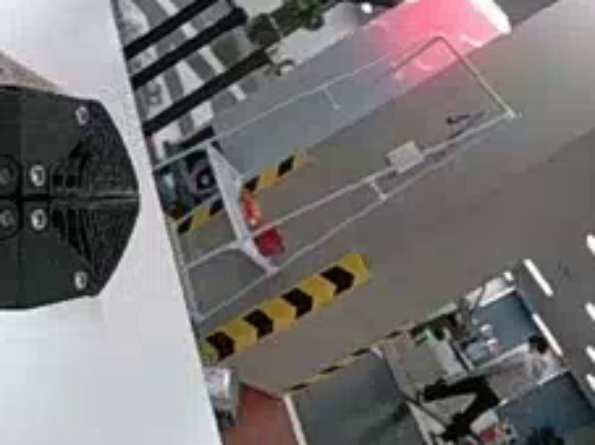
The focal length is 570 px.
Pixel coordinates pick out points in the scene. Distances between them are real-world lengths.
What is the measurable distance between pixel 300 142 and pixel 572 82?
3.970ft

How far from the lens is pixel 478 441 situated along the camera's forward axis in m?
10.344

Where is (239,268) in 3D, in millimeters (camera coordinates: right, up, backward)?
(-244, -194, -2479)

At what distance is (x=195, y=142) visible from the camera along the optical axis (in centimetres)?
302.2

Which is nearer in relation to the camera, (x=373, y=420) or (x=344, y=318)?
(x=344, y=318)

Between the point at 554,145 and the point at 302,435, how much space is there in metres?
1.979

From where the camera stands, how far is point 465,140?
2271 millimetres

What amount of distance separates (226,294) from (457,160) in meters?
1.114

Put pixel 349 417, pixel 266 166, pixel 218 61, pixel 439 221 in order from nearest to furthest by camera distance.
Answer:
1. pixel 439 221
2. pixel 266 166
3. pixel 349 417
4. pixel 218 61

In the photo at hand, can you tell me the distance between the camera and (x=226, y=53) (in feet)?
24.612

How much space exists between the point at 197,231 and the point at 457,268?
121.0 cm

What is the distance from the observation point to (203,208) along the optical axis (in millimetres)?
2751

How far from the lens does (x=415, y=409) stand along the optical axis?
669.9 centimetres

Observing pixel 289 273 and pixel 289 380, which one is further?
pixel 289 380

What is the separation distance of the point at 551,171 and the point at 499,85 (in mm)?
435

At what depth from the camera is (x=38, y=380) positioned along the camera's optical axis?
37.1cm

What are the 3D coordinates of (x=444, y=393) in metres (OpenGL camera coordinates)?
(1.931, -2.247, -7.479)

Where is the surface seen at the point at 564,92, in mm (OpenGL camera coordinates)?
(1075, 522, -2204)

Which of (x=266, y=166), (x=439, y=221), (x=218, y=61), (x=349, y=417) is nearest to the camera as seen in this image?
(x=439, y=221)

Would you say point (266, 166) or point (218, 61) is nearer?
point (266, 166)

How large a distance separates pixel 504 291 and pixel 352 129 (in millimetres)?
10271

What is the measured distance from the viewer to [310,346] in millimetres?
2681

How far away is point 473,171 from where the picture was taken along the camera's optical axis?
2236 millimetres
